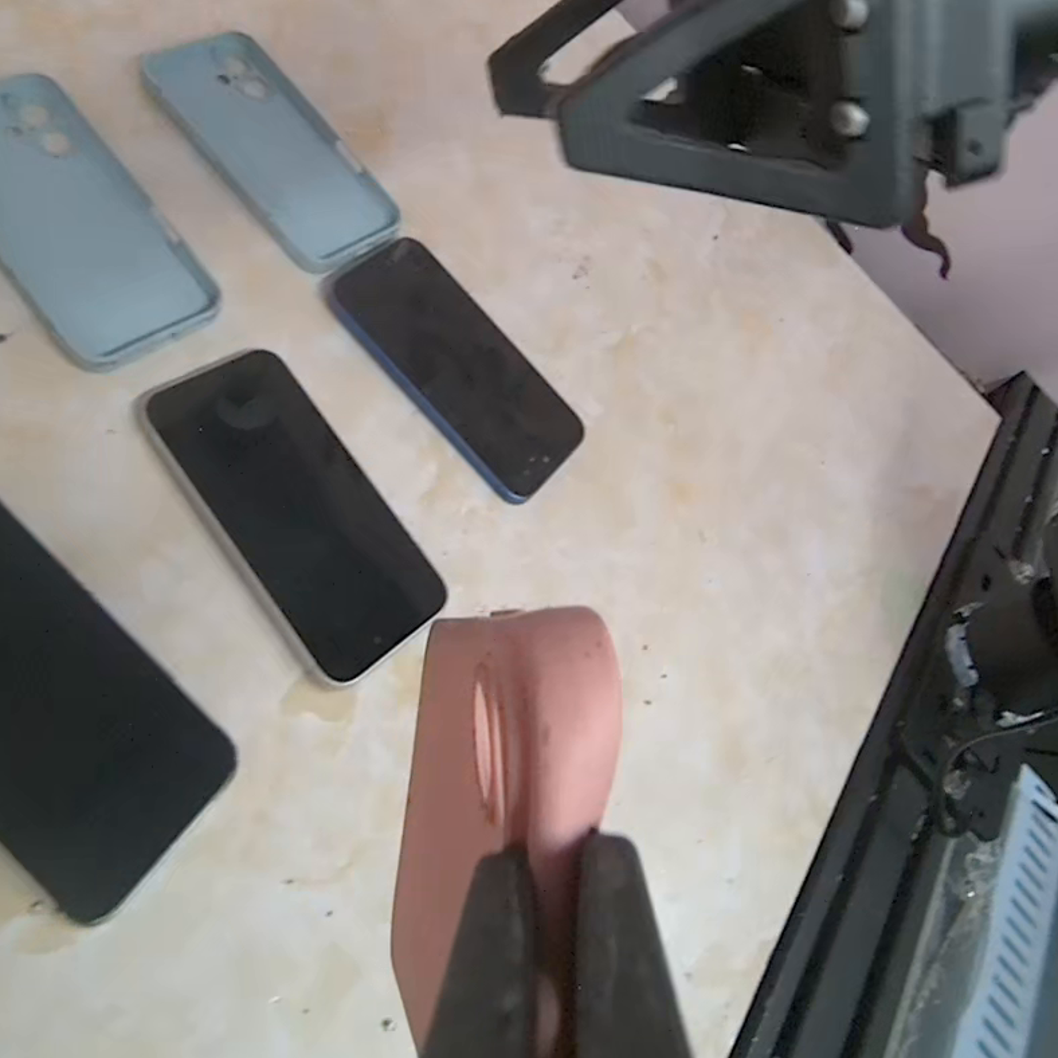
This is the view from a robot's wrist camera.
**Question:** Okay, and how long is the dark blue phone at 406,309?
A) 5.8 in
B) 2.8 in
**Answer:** A)

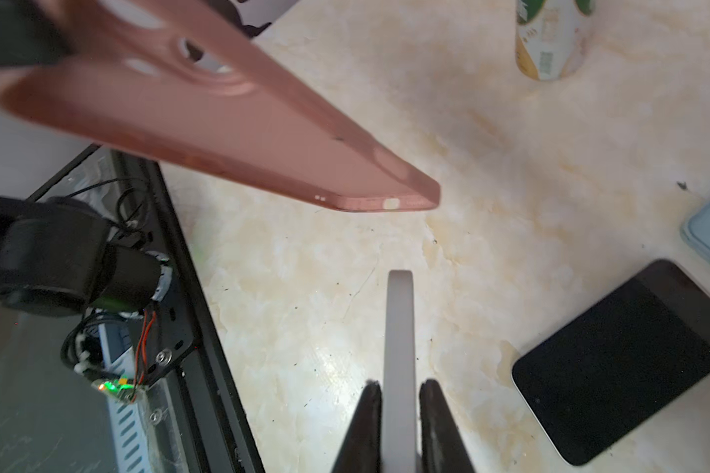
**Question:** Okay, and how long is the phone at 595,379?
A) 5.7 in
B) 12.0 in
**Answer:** A)

